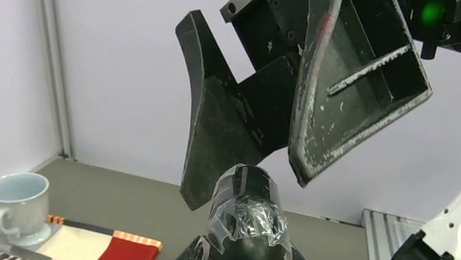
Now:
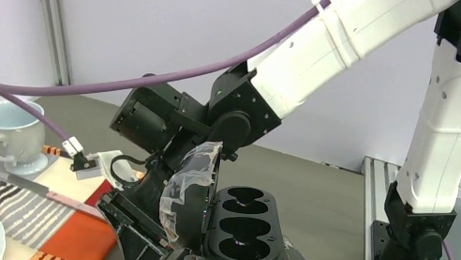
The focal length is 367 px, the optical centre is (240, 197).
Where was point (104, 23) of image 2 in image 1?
[106, 96]
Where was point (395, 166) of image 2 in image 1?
[395, 217]
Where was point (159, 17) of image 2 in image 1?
[158, 88]
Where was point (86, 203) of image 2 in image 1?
out of view
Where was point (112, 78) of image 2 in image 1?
[113, 146]
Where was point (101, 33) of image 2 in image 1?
[103, 105]
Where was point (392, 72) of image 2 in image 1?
hidden
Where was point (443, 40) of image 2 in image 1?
moved
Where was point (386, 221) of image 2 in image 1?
out of view
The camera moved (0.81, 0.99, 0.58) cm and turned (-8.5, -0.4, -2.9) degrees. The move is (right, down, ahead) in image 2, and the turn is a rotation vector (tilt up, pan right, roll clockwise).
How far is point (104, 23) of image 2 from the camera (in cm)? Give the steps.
Same point in image 1: (106, 96)
Lens distortion: small
With the camera's turn undone = (106, 96) rotated by (8.5, 0.4, 2.9) degrees = (108, 28)
Parallax in y = 28 - 23 = 5 px, too small to triangulate
Depth by eye ≈ 76.7 cm
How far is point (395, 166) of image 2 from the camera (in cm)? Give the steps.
Same point in image 1: (395, 217)
Lens distortion: small
With the camera's turn undone = (395, 217) rotated by (8.5, 0.4, 2.9) degrees = (398, 170)
Parallax in y = 170 - 166 = 4 px, too small to triangulate
Depth by eye ≈ 79.6 cm
